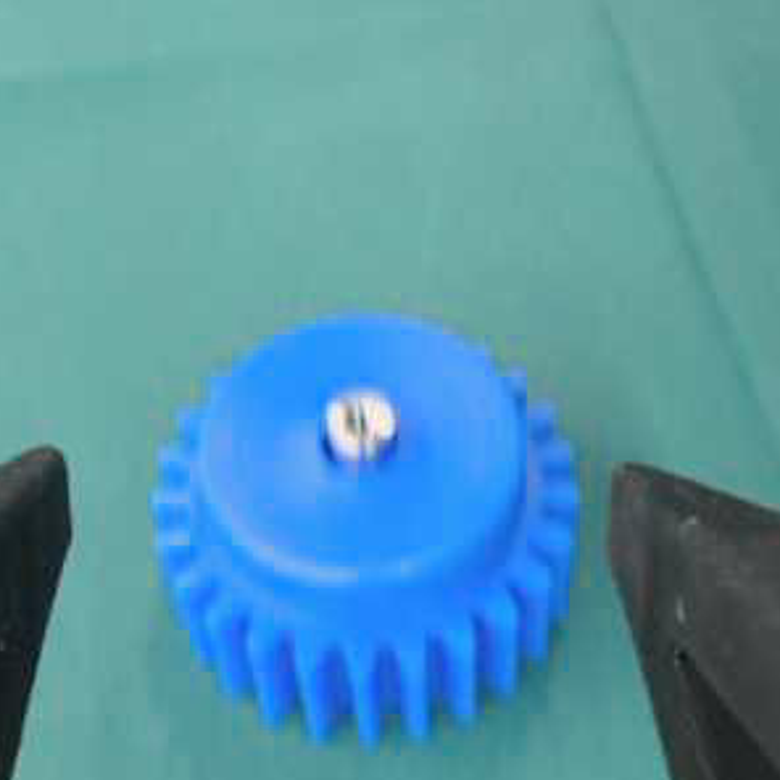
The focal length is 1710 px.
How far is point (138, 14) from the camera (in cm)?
43.9
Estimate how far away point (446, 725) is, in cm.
32.1
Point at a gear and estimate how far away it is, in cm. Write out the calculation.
Pixel: (367, 499)
Edge pixels: (366, 317), (366, 739)
Span in the image = 739 - 317 = 422 px
Actual span ≈ 7.9 cm
Depth = focal length * actual span / span in the image = 1710 * 7.9 / 422 = 32.0 cm
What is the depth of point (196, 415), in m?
0.324
